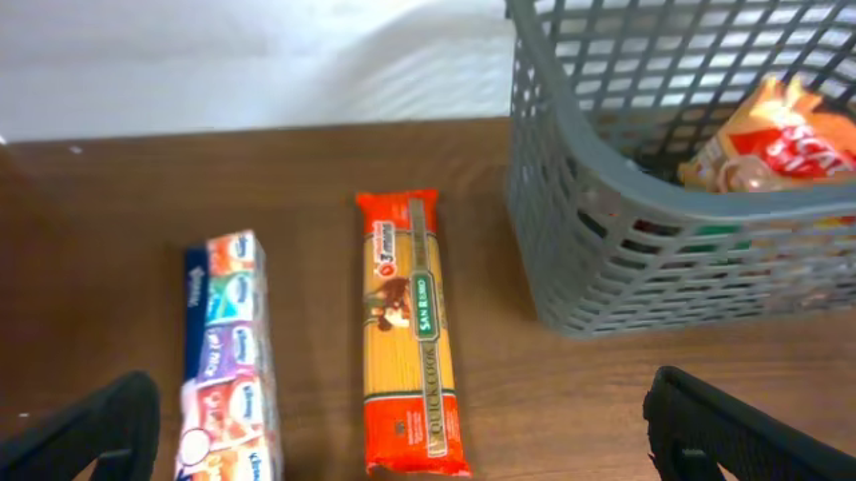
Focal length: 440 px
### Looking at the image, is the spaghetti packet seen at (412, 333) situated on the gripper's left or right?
left

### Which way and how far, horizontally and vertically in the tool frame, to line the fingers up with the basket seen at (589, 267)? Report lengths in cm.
right: 11.6, down: 8.3

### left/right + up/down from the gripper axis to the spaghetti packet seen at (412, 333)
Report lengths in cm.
left: 1.5, down: 19.8

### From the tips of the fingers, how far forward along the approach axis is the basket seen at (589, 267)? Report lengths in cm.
20.2

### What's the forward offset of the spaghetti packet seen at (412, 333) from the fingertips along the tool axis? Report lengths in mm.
274

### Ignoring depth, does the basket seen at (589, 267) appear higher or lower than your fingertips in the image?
higher

